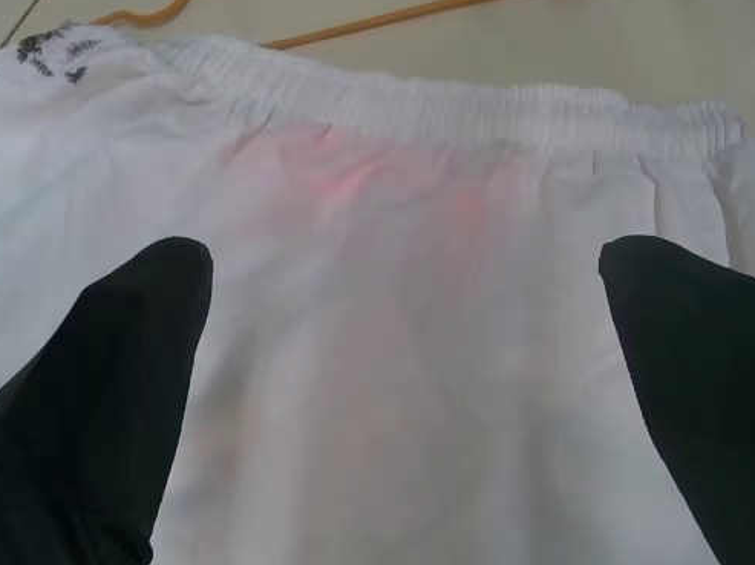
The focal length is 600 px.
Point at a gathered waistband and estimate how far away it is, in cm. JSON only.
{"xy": [264, 81], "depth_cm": 23.0}
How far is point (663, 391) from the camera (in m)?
0.082
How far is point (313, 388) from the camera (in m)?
0.159
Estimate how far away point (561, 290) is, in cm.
16.4
